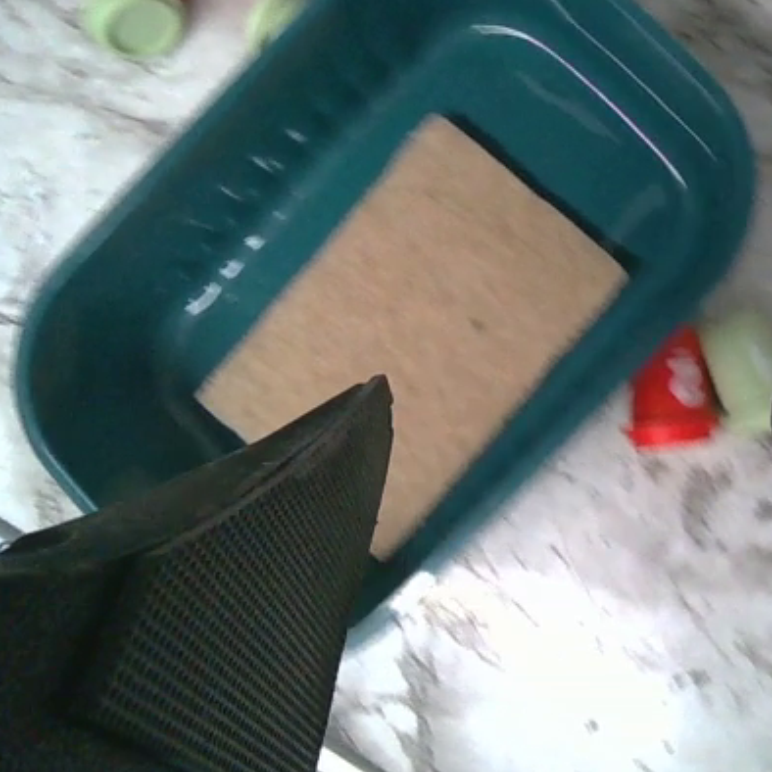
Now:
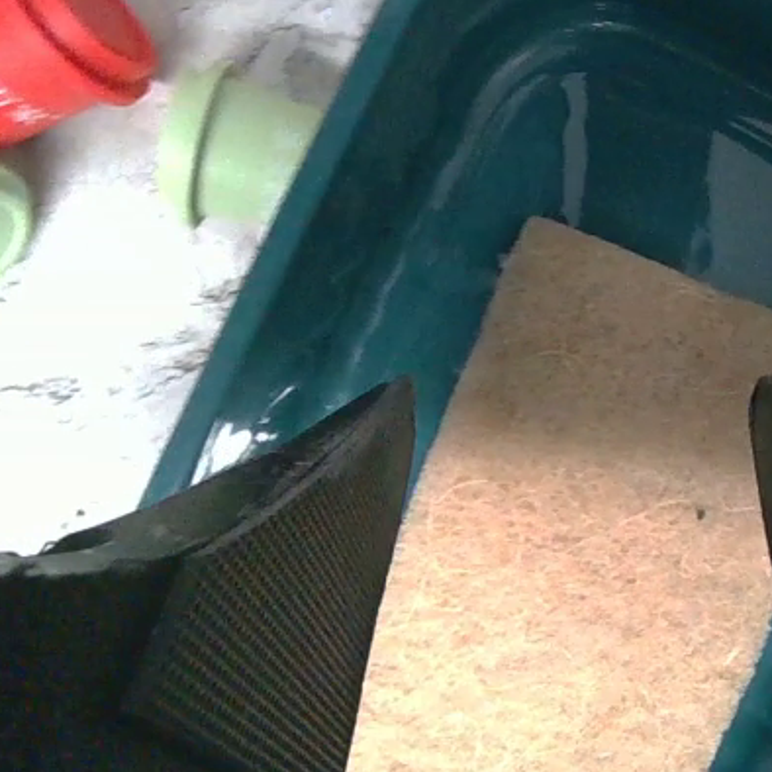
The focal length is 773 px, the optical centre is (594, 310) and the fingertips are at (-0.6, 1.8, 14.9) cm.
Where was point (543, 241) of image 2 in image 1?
[436, 130]
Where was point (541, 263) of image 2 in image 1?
[431, 143]
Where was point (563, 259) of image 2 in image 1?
[445, 145]
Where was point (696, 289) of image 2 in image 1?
[520, 188]
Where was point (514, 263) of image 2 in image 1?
[415, 137]
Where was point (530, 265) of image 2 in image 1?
[424, 142]
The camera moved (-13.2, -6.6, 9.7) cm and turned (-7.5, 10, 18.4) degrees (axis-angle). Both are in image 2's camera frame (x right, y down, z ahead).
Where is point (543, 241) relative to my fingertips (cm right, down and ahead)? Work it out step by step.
In image 1: (436, 130)
Lens distortion: small
With the camera's turn undone = (436, 130) rotated by (7.5, -10, -18.4) degrees = (210, 95)
Shift in x = 210 - 543 = -333 px
Pixels from centre = 210 - 594 = -384 px
Depth = (focal length * move right - pixels from centre * move ahead) / shift = (773 * (-13.2) - (-384) * 9.7) / (-333) = (-10203.6 - (-3724.8)) / (-333) = -6478.8 / (-333) = 19.5 cm
Right of the camera = (x - centre x) * depth / focal length = (543 - 594) * 19.5 / 773 = -1.3 cm
Down from the camera = (y - centre y) * depth / focal length = (241 - 310) * 19.5 / 773 = -1.7 cm
Offset = (right, down, depth) - fingertips = (-1.3, -1.7, 19.5) - (-0.6, 1.8, 14.9) = (-0.7, -3.5, 4.6) cm
Between the fingers? no
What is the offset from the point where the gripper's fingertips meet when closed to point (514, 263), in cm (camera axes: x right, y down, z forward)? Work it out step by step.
In image 1: (415, 137)
Lens distortion: small
With the camera's turn undone = (415, 137) rotated by (7.5, -10, -18.4) degrees = (189, 109)
Shift in x = 189 - 514 = -325 px
Pixels from centre = 189 - 594 = -405 px
Depth = (focal length * move right - pixels from centre * move ahead) / shift = (773 * (-13.2) - (-405) * 9.7) / (-325) = (-10203.6 - (-3928.5)) / (-325) = -6275.1 / (-325) = 19.3 cm
Right of the camera = (x - centre x) * depth / focal length = (514 - 594) * 19.3 / 773 = -2.0 cm
Down from the camera = (y - centre y) * depth / focal length = (263 - 310) * 19.3 / 773 = -1.2 cm
Offset = (right, down, depth) - fingertips = (-2.0, -1.2, 19.3) - (-0.6, 1.8, 14.9) = (-1.4, -3.0, 4.4) cm
Between the fingers? no
